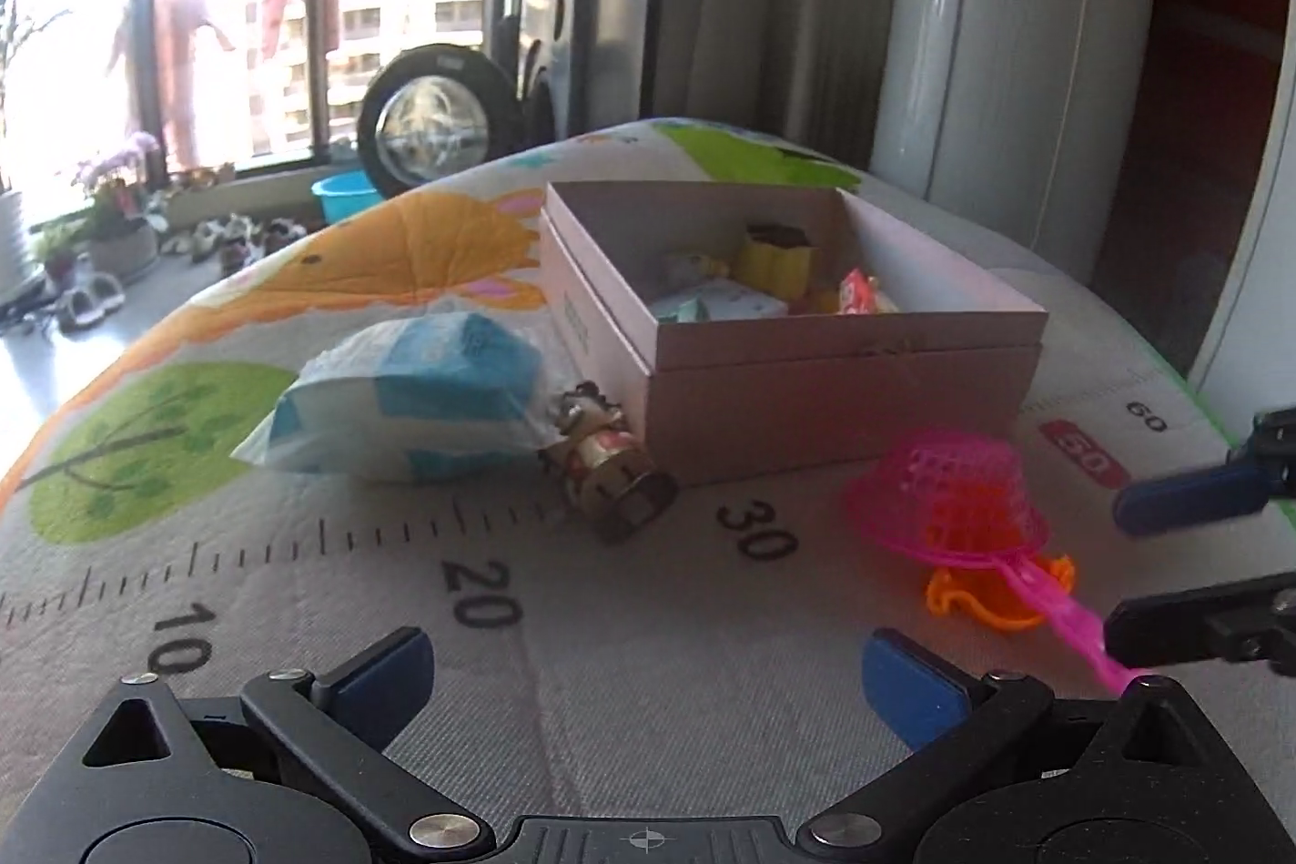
The small figurine at (609, 477) — how long is it? Use inches. Digits only.
2
I'd like to know the width of the small figurine at (609, 477). Use inches. Digits only.
1
Quick check: how far is the pink cardboard box at (802, 391) from the small figurine at (609, 477)? Use inches. Digits only.
3
Estimate how far from the lens the blue-and-white tissue pack is. Use inches. Digits only.
9
